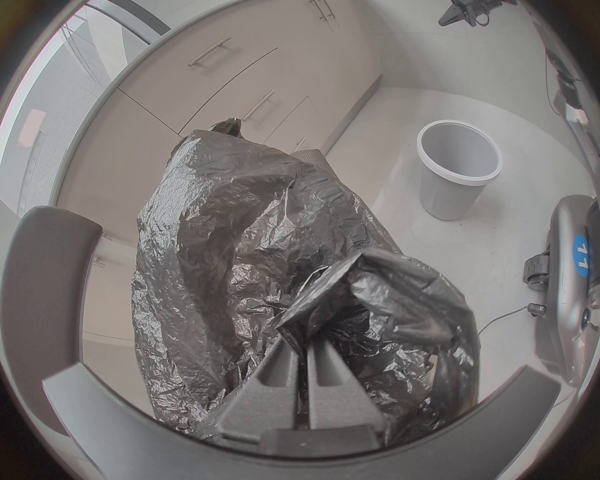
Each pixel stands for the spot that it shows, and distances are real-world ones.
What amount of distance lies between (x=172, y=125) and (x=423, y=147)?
2.250 feet

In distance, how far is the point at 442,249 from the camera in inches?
16.28

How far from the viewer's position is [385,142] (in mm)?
659

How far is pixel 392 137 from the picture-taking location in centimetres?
65.0

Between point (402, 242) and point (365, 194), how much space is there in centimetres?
25.0

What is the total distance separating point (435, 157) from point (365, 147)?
1.256 feet

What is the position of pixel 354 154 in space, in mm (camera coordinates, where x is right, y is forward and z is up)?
(274, 725, 431)

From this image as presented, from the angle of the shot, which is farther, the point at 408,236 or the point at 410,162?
the point at 410,162

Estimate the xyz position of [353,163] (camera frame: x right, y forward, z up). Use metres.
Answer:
(0.262, 0.707, 0.370)

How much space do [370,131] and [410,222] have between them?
0.575 meters

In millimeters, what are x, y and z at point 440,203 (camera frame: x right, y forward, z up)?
(414, 375, 108)

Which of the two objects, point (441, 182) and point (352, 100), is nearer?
point (441, 182)

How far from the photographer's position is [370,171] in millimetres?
647

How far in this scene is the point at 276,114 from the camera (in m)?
0.474

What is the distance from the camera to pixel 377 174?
62.5cm

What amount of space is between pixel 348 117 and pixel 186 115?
2.855 ft

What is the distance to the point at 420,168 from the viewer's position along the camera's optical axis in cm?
54.0

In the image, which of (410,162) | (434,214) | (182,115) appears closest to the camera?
(182,115)

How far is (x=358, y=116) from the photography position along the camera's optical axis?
2.673 feet

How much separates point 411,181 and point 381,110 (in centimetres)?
59.9

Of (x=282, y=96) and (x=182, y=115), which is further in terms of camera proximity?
(x=282, y=96)

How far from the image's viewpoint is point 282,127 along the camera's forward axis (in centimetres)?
51.8

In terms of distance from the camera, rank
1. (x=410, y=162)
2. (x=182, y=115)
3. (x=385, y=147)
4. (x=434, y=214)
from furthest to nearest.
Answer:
(x=385, y=147)
(x=410, y=162)
(x=434, y=214)
(x=182, y=115)
